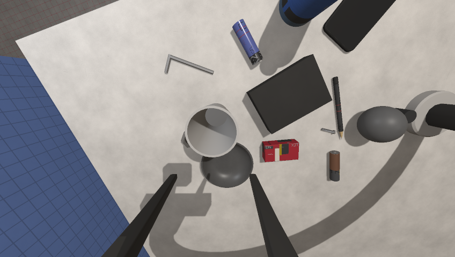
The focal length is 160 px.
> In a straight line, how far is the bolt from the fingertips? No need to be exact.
297 millimeters
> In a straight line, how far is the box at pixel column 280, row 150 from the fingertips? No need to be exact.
223 millimeters
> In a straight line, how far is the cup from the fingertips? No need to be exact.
176 millimeters
